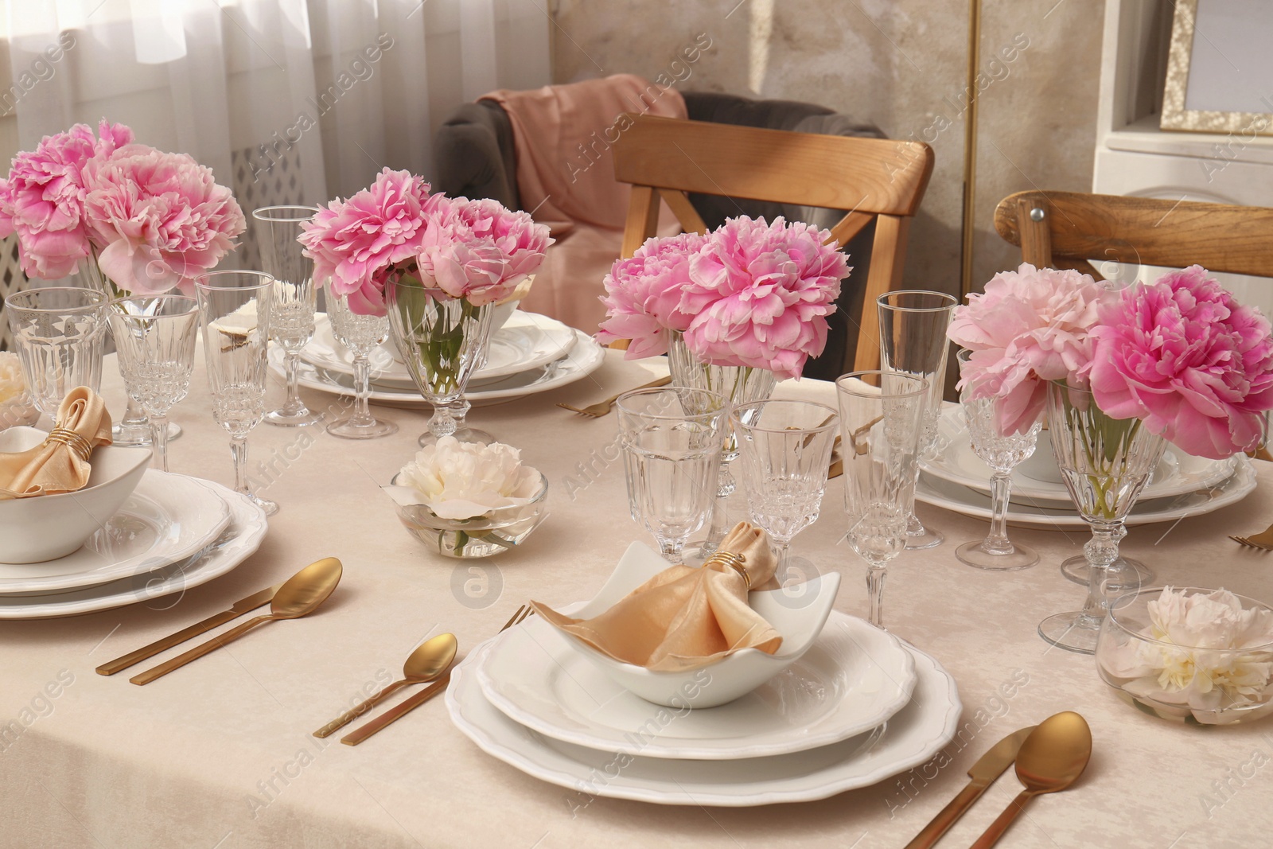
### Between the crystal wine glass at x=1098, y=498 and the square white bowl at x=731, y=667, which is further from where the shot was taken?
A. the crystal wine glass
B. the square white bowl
A

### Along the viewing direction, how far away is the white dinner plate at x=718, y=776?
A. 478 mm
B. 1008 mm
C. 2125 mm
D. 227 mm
B

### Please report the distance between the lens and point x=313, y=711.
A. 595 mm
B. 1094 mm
B

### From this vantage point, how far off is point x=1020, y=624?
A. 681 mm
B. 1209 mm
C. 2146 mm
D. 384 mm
B

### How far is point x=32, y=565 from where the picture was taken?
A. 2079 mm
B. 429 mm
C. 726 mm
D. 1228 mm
D

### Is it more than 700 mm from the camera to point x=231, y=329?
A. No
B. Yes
B

